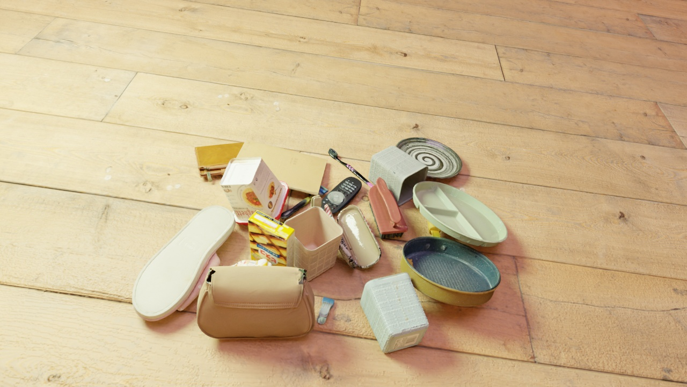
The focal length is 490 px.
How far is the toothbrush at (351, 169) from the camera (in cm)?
122.7
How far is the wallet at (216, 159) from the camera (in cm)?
118.7
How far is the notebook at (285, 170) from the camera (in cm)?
117.7
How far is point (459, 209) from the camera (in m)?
1.086
